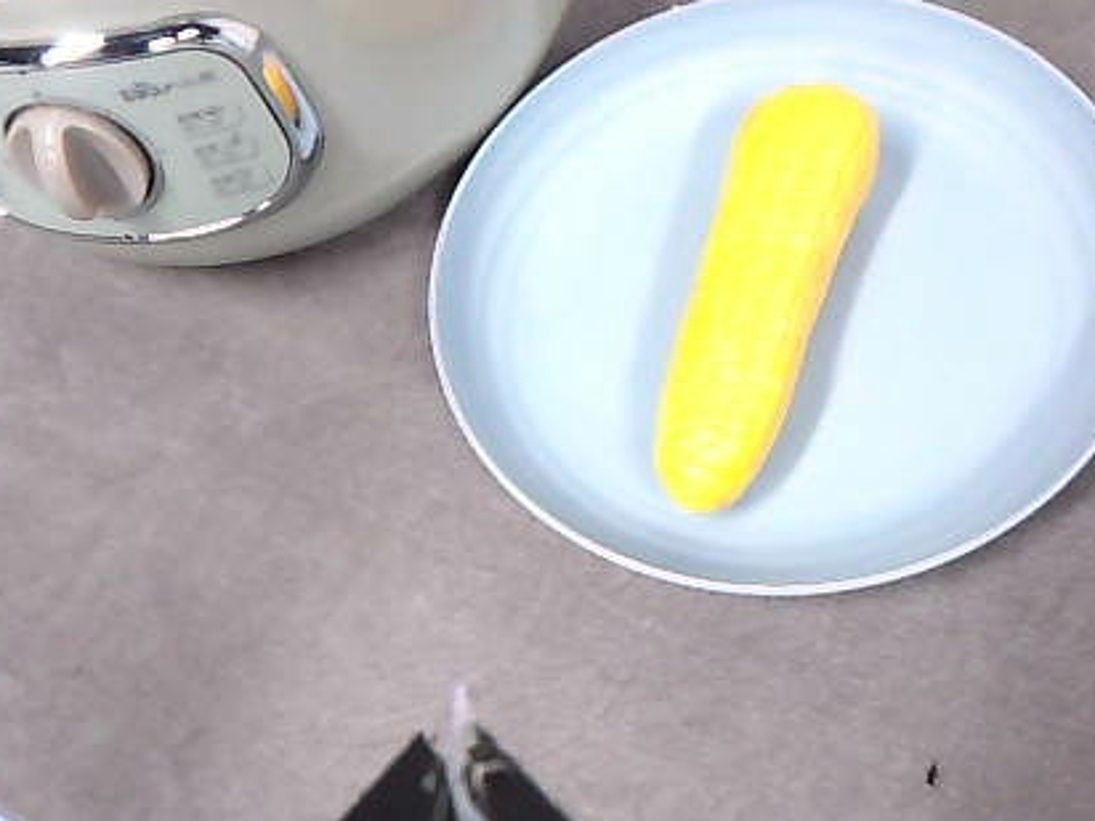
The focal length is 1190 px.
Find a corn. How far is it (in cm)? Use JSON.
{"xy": [766, 290], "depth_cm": 33.0}
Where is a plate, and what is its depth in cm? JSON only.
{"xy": [1021, 346], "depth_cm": 34.4}
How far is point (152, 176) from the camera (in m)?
0.339
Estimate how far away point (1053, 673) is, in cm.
31.4
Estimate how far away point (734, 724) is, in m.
0.326
